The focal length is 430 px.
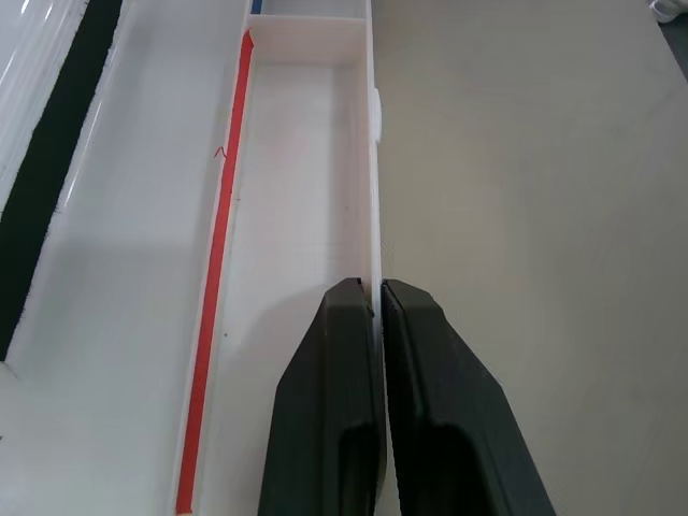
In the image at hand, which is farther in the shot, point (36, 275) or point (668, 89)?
point (668, 89)

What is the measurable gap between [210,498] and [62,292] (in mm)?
65

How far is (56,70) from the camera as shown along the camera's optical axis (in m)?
0.109

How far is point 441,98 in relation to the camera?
13.4cm

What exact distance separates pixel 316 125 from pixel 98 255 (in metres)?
0.076

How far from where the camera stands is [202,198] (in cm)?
12.4

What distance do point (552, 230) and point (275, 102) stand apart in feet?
0.314

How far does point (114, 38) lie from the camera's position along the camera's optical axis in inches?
5.75

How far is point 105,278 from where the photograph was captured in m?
0.112

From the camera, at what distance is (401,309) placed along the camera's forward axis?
0.092 metres

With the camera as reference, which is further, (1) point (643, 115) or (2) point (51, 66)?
(1) point (643, 115)

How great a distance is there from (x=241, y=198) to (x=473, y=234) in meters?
0.067

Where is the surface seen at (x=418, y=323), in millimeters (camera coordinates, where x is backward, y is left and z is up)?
(-86, -16, -13)

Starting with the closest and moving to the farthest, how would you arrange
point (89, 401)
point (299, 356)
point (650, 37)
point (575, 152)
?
point (299, 356), point (89, 401), point (575, 152), point (650, 37)

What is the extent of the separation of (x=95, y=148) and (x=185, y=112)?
29 millimetres

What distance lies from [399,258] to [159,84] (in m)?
0.100

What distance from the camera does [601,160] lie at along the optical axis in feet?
0.426

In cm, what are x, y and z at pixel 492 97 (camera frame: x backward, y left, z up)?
(-13.8, -5.0, 5.3)

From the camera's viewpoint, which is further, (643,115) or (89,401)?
(643,115)

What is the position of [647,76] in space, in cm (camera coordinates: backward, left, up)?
(-14.5, -10.7, 6.4)

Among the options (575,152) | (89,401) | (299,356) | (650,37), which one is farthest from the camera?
(650,37)

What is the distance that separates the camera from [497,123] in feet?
0.439

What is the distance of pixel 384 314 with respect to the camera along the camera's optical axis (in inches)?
3.96
